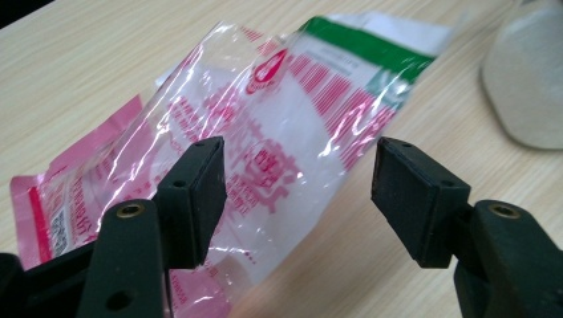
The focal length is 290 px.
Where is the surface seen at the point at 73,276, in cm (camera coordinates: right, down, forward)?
(-4.6, 2.6, 6.3)

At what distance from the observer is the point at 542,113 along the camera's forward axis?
143mm

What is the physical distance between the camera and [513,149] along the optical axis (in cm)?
15.9

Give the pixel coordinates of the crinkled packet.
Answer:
(266,153)

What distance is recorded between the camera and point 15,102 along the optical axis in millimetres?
255

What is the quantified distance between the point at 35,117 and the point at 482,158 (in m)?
0.331

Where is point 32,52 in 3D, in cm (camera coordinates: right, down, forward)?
(-25.3, -10.9, 29.1)

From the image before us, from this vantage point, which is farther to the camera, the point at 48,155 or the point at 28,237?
the point at 48,155

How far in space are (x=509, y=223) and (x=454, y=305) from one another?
0.090 m

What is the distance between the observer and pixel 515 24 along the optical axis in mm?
152

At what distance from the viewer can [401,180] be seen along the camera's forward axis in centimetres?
8.3

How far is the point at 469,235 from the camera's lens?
0.216 feet

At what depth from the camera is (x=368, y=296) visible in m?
0.136

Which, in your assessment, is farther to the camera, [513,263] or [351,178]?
[351,178]

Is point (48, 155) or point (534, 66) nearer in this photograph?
point (534, 66)

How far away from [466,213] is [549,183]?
0.389ft

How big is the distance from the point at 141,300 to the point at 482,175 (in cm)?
17.1

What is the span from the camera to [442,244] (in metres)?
0.074
